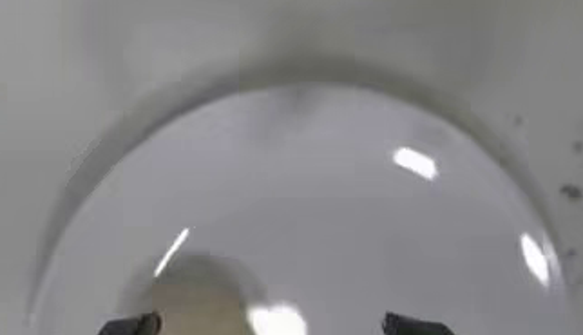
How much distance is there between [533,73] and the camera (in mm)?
372

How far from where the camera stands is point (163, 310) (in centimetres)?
32.7

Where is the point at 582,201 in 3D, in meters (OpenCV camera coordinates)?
(0.177, 0.021, 0.375)

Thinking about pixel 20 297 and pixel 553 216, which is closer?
pixel 20 297

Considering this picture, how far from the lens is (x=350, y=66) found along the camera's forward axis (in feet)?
1.15

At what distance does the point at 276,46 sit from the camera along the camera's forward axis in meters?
0.34

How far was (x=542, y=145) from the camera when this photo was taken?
371 mm

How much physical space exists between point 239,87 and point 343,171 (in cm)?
7.6

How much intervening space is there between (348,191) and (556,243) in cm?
13.4

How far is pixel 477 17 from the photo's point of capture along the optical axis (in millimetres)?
366

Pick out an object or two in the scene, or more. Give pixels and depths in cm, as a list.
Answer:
- baozi (201, 317): 33.1 cm

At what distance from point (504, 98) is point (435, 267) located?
4.31 inches

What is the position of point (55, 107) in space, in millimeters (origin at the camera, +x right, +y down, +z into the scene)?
(-132, -33, 322)

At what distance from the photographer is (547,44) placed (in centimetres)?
37.4

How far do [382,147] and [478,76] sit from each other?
0.07 metres

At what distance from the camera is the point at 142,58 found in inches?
13.04
